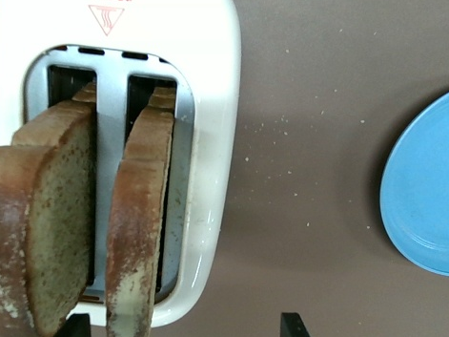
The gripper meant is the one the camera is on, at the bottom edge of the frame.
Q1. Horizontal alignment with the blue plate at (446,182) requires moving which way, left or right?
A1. Right.

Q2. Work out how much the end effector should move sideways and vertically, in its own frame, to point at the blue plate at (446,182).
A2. Right 24.4 cm, up 4.6 cm.

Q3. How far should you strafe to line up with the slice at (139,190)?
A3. Left 1.6 cm.

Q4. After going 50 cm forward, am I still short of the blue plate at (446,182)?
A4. No.

